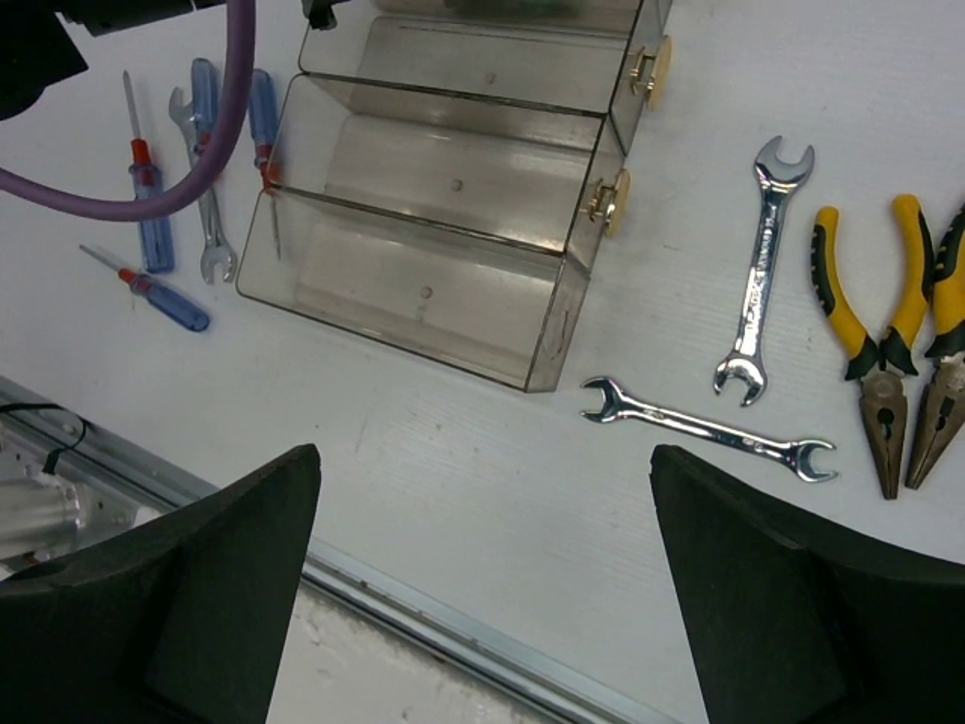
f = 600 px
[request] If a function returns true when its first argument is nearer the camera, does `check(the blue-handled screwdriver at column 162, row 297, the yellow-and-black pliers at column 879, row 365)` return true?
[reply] no
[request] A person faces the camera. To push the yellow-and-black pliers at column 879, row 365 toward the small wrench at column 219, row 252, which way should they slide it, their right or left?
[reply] right
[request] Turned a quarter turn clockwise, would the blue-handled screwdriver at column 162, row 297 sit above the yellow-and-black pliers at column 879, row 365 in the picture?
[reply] yes
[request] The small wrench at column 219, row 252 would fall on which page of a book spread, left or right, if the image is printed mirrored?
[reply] right
